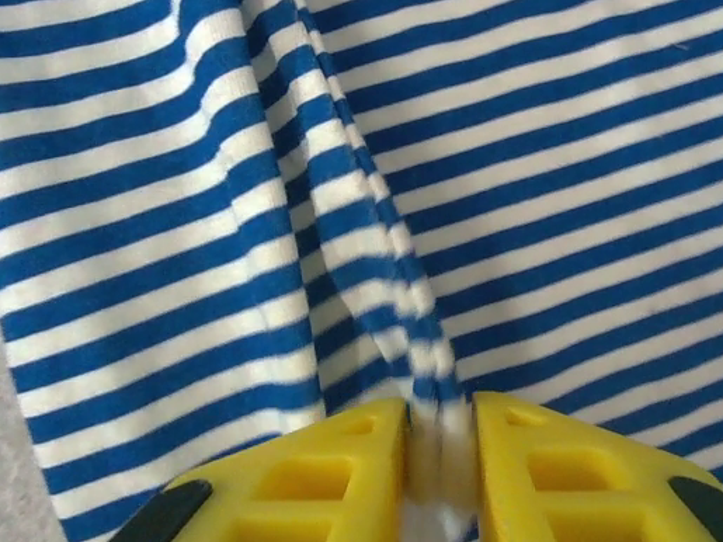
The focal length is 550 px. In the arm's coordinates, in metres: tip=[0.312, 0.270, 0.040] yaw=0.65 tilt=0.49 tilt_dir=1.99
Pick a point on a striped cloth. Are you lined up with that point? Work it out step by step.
Striped cloth: pixel (611, 80)
Spot straight below the gripper: (440, 421)
Error right in the picture ≈ 0.037 m
Error up in the picture ≈ 0.061 m
Picture right, in the arm's axes = (cos(yaw), sin(yaw)) = (cos(0.65), sin(0.65)) = (0.796, 0.605)
Picture up, in the arm's axes = (-sin(yaw), cos(yaw)) = (-0.605, 0.796)
Move = error right × picture right + error up × picture up = 0.037 × (0.796, 0.605) + 0.061 × (-0.605, 0.796) = (-0.007, 0.071) m
Target = tip + move = (0.312, 0.270) + (-0.007, 0.071) = (0.305, 0.341) m
Distance to move = √((-0.007)² + 0.071²) = 0.071 m
Lined up (within 0.02 m)? 0.071 ≥ 0.02, so no
